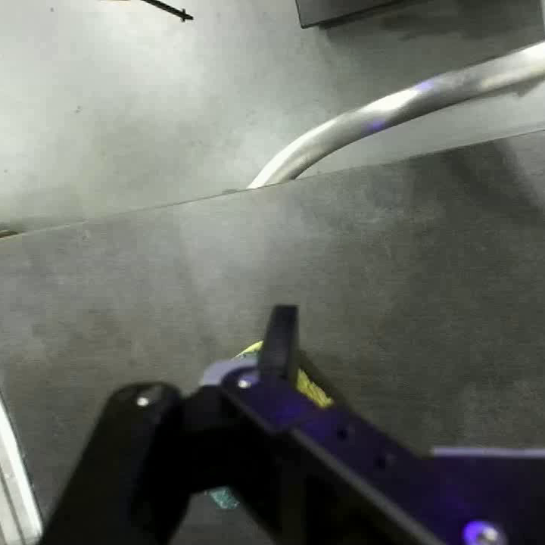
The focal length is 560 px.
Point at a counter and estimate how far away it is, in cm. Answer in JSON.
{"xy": [349, 280], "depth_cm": 36.3}
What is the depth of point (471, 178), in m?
0.332
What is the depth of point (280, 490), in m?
0.100
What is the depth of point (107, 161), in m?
1.138
